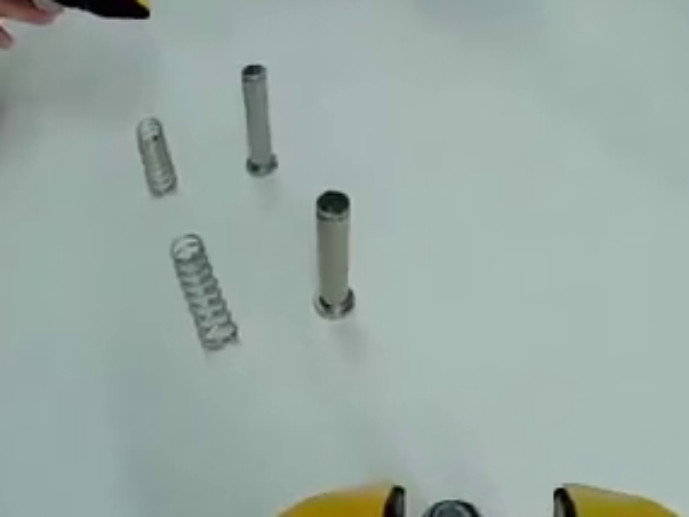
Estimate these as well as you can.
Is the surface at (407,20) less than 60 centimeters from the camera?
[1] No
[2] Yes
2
I'm checking: the surface at (187,235) further than 19 centimeters from the camera?
[1] Yes
[2] No
1
Distance, the surface at (641,225) to the surface at (407,20)?
[1] 28 centimeters
[2] 15 centimeters
1
Is the surface at (627,288) less than 18 centimeters from the camera?
[1] No
[2] Yes
1
Along the viewing direction, how far away is the surface at (424,423)?
[1] 18 centimeters
[2] 28 centimeters
1
I'm wondering how far the surface at (424,423) is from the surface at (187,235).
[1] 14 centimeters
[2] 29 centimeters
1
